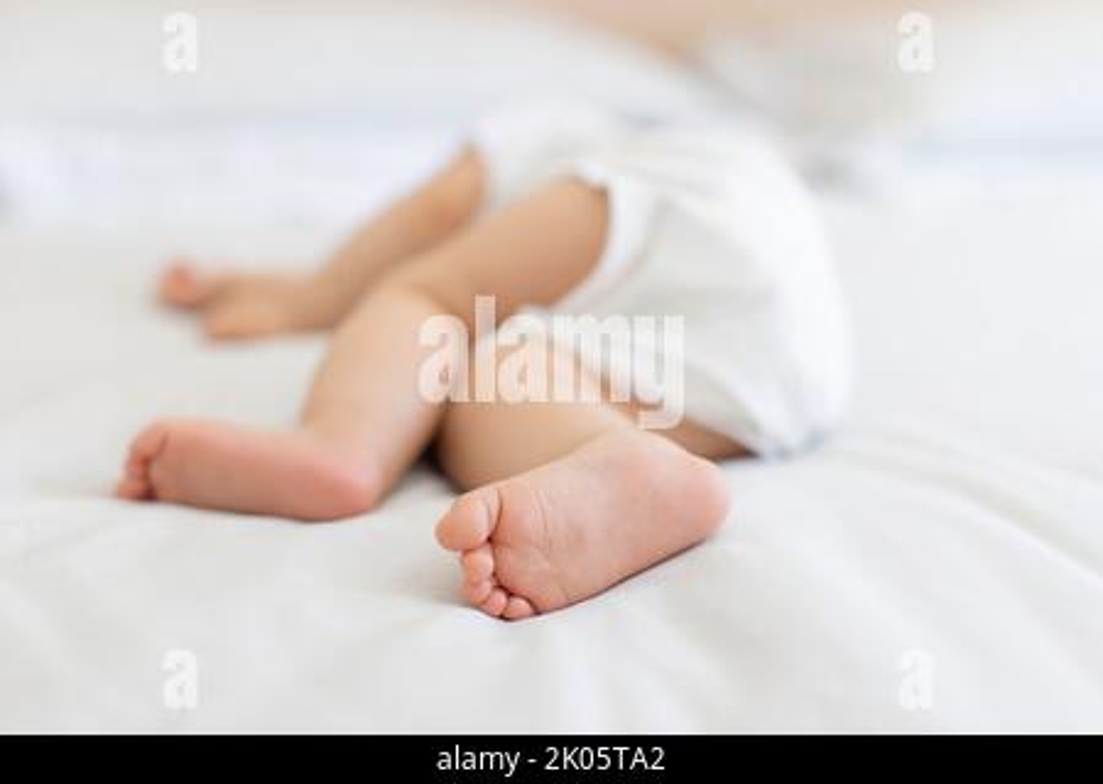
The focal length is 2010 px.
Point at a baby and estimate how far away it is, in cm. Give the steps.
Position in the image: (535, 268)
Edges: (118, 483), (829, 273)
Apparent span = √((829 − 118)² + (483 − 273)²) = 741 px
Physical span ≈ 32.0 cm
Depth = focal length × physical span / apparent span = 2010 × 32.0 / 741 = 86.8 cm
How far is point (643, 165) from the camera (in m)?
0.935
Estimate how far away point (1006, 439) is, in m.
0.852
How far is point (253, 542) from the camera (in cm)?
75.2
